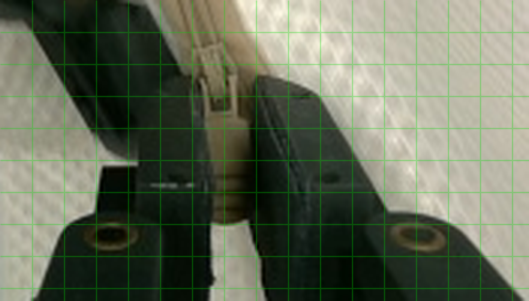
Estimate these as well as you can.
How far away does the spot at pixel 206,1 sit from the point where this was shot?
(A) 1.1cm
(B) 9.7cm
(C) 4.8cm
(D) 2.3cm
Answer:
B
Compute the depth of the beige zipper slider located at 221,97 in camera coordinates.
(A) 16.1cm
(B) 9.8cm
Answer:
B
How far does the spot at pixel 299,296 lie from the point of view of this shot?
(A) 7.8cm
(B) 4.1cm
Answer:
A
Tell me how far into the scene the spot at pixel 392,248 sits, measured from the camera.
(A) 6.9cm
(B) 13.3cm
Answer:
A
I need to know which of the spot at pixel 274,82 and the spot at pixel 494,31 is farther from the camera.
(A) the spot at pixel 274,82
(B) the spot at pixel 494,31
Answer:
B
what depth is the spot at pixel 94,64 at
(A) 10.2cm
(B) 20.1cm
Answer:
A
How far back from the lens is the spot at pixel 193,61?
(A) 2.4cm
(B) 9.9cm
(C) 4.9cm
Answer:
B
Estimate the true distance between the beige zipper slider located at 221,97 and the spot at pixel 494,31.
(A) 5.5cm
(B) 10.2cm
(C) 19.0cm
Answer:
B
